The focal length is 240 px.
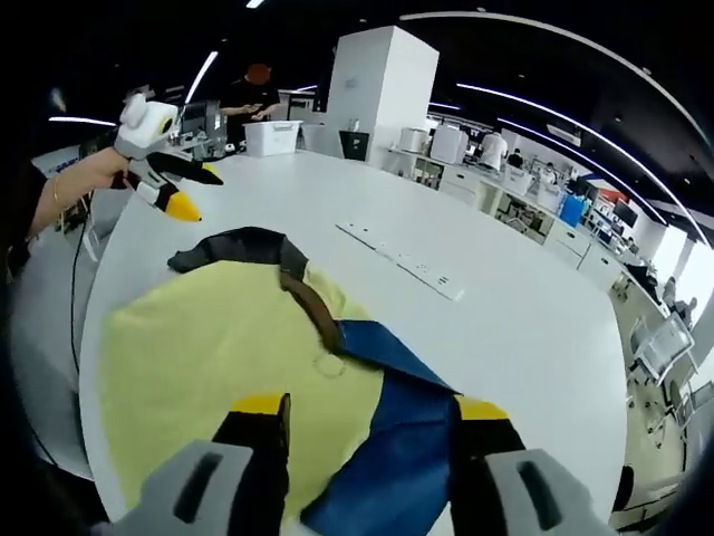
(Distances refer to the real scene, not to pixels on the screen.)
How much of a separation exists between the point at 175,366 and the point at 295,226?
0.363 meters

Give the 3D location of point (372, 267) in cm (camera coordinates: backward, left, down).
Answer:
(-39.3, -0.9, -3.3)

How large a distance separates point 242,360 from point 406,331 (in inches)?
7.86

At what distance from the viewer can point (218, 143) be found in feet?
3.531

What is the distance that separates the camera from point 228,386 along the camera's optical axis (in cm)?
18.9

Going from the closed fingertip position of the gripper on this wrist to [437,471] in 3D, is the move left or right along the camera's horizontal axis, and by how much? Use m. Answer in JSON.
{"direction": "right", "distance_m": 0.050}

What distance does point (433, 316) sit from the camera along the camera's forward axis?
1.052 ft

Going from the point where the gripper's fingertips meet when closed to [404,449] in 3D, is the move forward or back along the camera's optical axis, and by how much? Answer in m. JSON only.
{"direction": "forward", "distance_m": 0.038}

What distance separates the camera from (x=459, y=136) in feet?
5.765

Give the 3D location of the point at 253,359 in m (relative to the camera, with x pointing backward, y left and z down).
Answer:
(-0.222, 0.120, 0.076)

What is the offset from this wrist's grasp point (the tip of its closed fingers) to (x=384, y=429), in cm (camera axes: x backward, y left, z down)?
(-5.3, -0.4, 7.0)

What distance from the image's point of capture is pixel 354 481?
0.136m

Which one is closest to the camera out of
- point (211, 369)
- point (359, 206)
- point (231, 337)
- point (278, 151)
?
point (211, 369)

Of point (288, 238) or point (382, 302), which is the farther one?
point (288, 238)

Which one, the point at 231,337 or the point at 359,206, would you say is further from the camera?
the point at 359,206

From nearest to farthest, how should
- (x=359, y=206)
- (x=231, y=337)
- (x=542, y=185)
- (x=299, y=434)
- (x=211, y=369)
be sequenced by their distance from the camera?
1. (x=299, y=434)
2. (x=211, y=369)
3. (x=231, y=337)
4. (x=359, y=206)
5. (x=542, y=185)

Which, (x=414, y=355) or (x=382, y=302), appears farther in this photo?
(x=382, y=302)

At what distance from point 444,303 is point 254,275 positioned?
0.293 m

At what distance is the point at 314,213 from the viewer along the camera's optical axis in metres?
0.532

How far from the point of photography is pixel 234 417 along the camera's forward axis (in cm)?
7.3

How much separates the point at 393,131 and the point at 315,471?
3.069 meters

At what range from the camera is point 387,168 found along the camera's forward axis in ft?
8.832

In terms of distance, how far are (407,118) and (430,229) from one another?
2.739m

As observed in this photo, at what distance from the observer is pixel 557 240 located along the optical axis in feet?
4.831

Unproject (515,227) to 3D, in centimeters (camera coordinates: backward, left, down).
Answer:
(-322.6, -246.1, -99.4)

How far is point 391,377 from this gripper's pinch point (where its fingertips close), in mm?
110

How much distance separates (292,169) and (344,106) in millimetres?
2255
